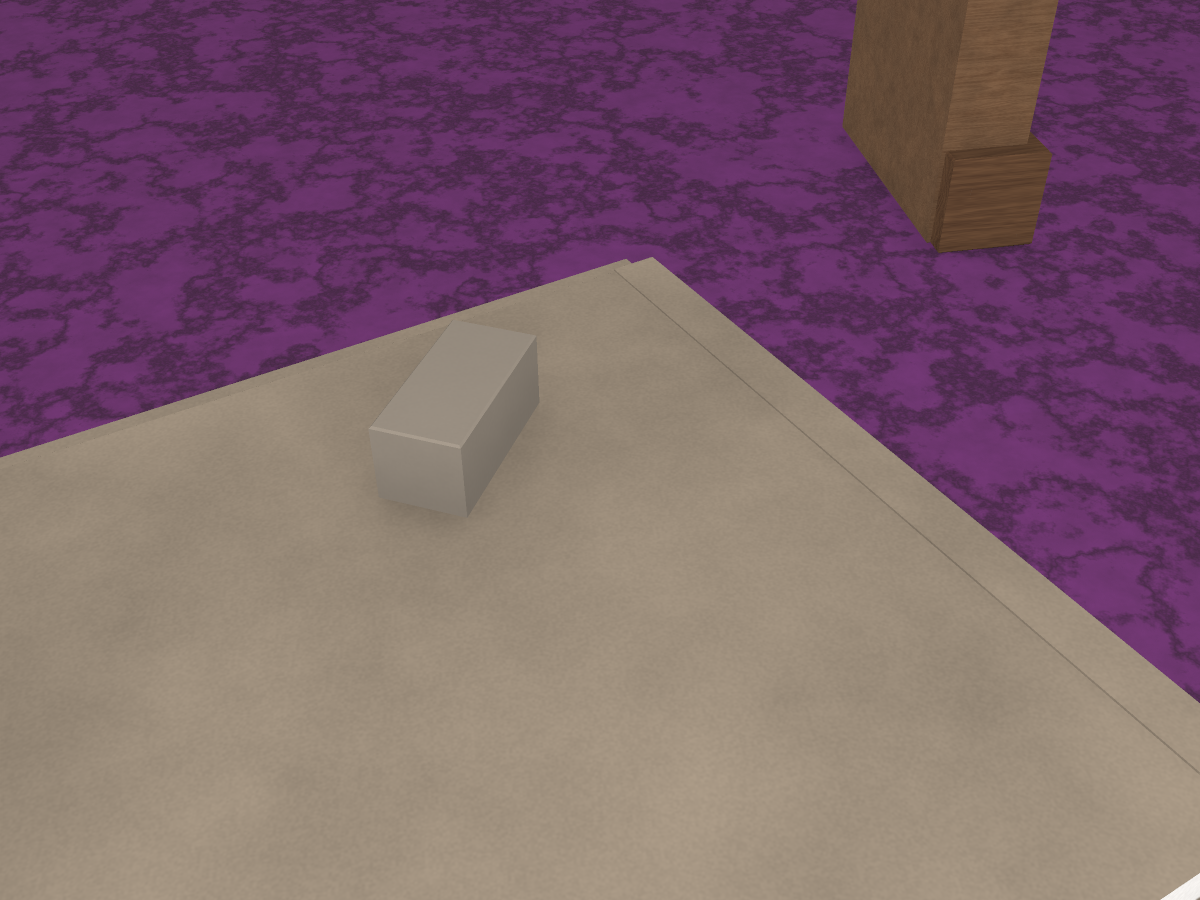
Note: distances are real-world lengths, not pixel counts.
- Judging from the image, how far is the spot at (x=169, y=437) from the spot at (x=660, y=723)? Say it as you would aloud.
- Five inches
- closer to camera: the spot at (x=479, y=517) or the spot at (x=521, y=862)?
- The spot at (x=521, y=862)
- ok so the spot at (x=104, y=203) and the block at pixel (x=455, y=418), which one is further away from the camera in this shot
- The spot at (x=104, y=203)
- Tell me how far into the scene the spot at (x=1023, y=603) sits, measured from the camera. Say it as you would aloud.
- Ten inches
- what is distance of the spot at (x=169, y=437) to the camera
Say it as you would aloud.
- Eleven inches
